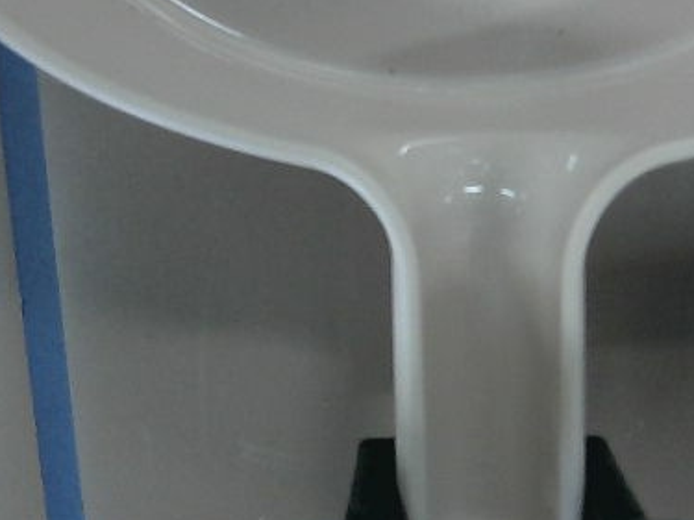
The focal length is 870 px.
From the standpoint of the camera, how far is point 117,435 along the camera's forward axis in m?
0.223

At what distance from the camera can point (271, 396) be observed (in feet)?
0.712

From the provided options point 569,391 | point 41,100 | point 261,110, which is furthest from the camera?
point 41,100

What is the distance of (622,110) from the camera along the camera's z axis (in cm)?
15.5

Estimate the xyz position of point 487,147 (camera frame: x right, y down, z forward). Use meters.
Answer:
(0.024, -0.019, 0.146)

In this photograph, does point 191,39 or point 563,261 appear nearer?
point 563,261

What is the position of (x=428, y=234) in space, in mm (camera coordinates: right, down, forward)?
(14, -4, 145)

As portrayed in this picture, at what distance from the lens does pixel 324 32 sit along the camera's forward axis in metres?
0.190

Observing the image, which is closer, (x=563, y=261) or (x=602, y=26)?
(x=563, y=261)

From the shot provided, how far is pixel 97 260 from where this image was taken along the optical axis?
21.3cm

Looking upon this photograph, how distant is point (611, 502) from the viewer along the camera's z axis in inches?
4.95

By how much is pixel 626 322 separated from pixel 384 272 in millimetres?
60

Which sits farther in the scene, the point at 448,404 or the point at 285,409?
the point at 285,409

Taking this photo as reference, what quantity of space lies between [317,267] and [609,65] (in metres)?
0.081

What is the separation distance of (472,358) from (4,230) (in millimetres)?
125

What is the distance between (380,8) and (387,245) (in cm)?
5.4

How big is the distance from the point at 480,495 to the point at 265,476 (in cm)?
9.0

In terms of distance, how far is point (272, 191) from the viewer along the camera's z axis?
206 mm

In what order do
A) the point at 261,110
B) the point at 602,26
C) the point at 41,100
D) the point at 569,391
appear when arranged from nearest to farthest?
the point at 569,391 → the point at 261,110 → the point at 602,26 → the point at 41,100

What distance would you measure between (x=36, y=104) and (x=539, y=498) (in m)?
0.144

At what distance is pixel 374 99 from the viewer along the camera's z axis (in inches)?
7.02

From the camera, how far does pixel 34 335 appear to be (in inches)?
8.63

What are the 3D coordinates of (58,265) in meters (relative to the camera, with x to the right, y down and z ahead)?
(-0.069, 0.001, 0.215)
